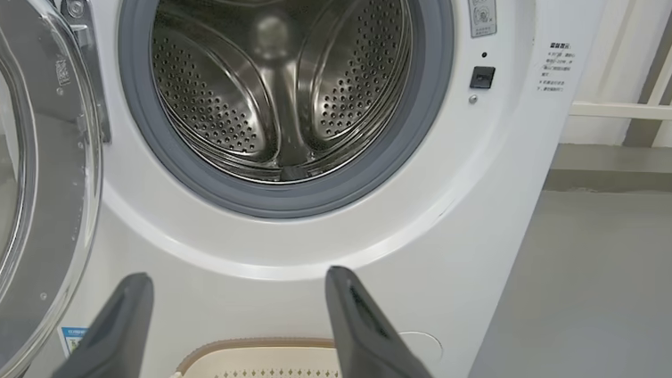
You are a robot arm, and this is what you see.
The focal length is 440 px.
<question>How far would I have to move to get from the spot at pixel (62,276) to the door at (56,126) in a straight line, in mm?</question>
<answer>104</answer>
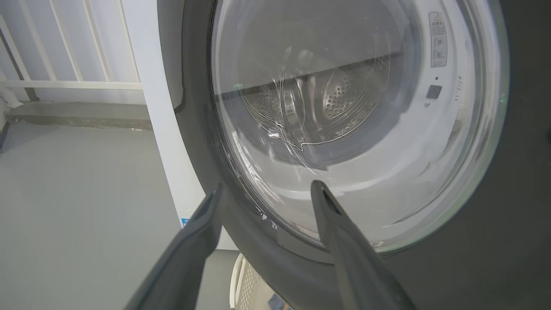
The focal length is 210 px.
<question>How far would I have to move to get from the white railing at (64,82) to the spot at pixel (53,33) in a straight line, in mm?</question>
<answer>253</answer>
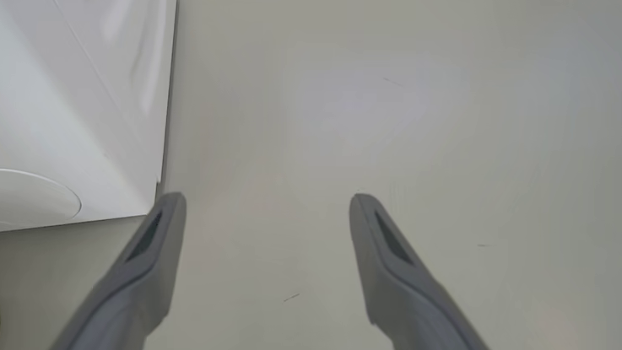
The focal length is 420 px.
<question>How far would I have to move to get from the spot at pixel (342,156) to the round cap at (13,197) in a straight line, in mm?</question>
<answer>304</answer>
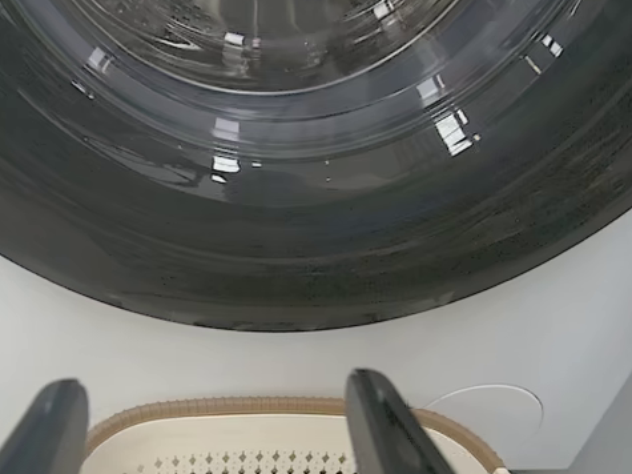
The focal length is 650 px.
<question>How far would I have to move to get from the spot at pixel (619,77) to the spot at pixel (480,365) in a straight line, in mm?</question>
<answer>224</answer>
